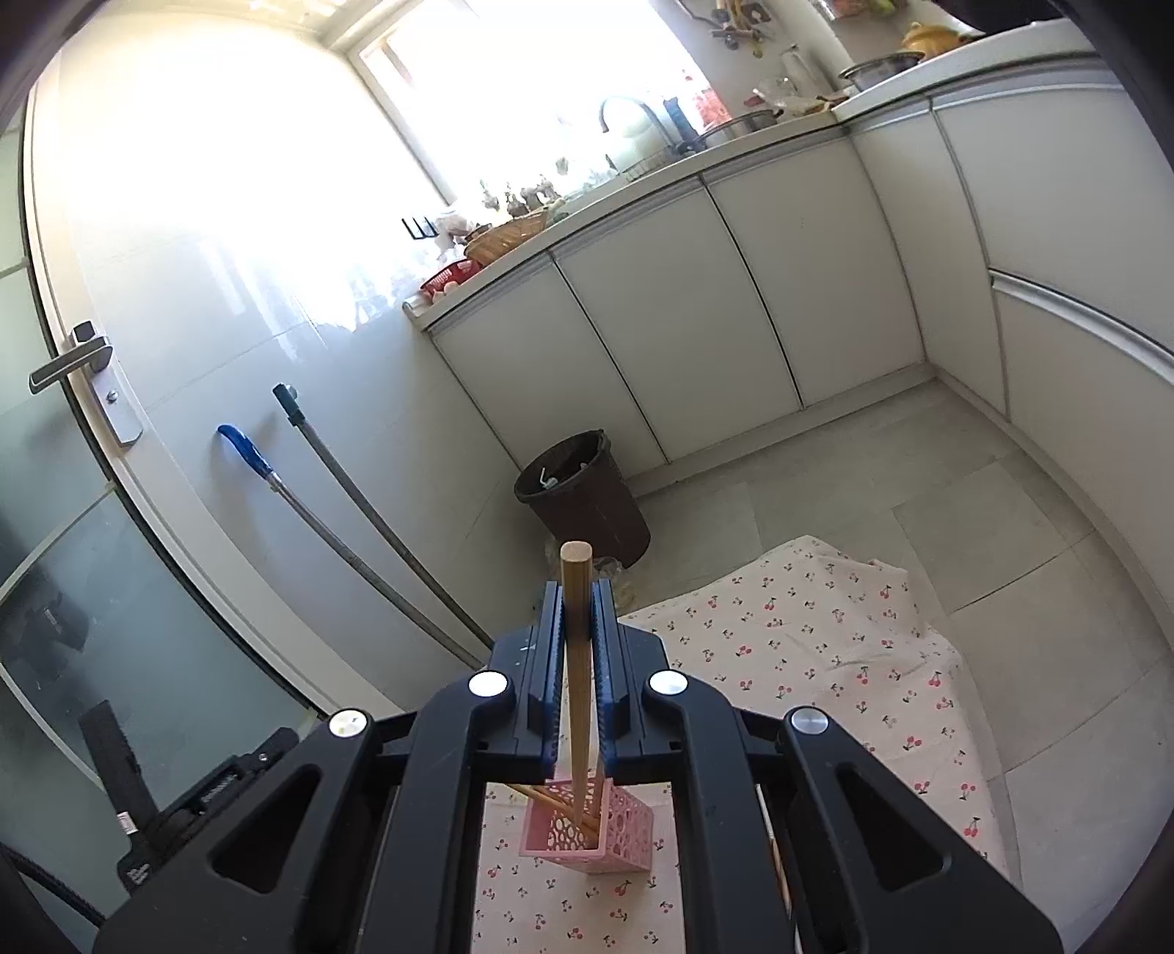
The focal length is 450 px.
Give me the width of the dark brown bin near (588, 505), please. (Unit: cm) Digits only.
21.1
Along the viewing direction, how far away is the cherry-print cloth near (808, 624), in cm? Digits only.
41.9
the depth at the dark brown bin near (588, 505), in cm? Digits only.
101.1
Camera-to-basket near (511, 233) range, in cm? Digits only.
105.1
